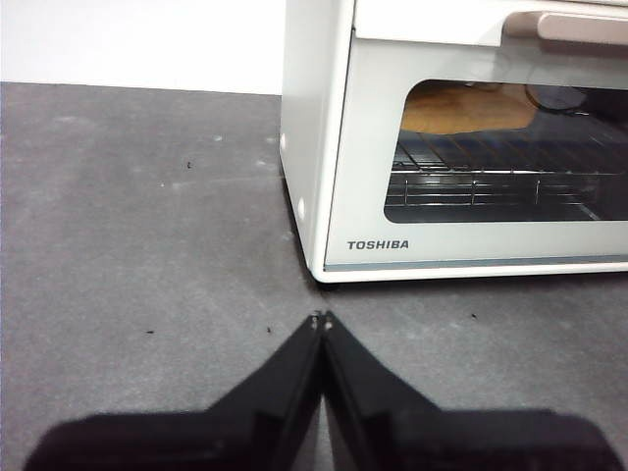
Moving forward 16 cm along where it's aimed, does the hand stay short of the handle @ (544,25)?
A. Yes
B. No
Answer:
B
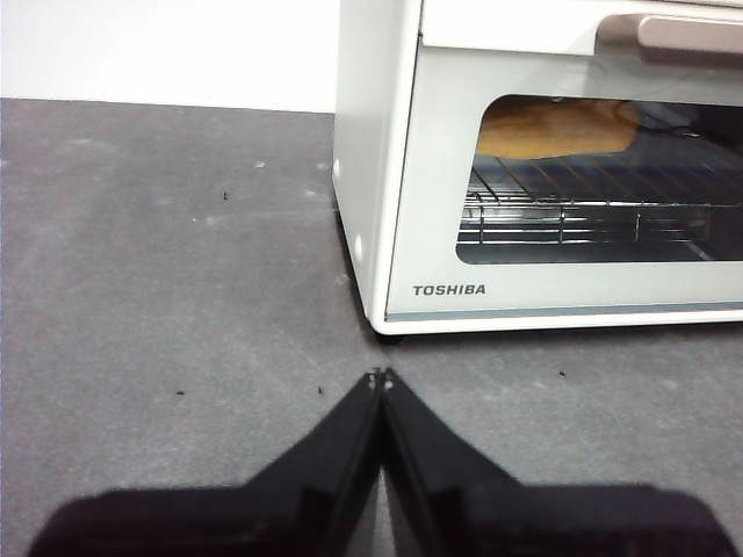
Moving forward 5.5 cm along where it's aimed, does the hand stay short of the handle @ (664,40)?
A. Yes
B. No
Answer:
A
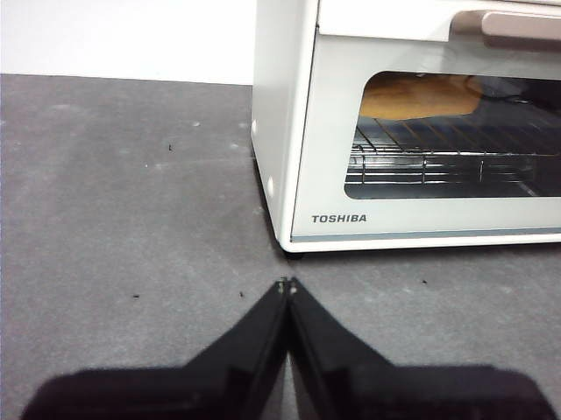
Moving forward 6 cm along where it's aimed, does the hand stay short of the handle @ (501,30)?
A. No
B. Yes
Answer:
B
